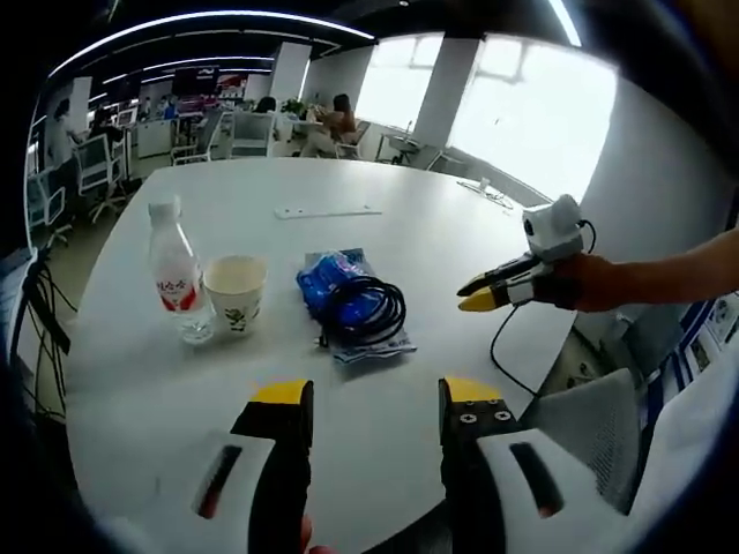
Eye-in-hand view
<question>When you look at this photo, can you tell me which of the two, the point at (367, 294) or the point at (361, 184), is positioned farther away from the camera that took it? Answer in a sentence.</question>
<answer>The point at (361, 184) is farther.</answer>
<question>Distance from the point at (424, 132) to the point at (318, 277)? [centimetres] Tell me briefly.</question>
<answer>Straight line: 319.5 centimeters.</answer>
<question>Depth-wise, which is further back, the point at (424, 132) or the point at (368, 337)? Answer in a sentence.</question>
<answer>The point at (424, 132) lies farther out.</answer>
<question>From the camera's point of view, is the point at (515, 249) more than 40 centimeters away?</question>
<answer>yes</answer>
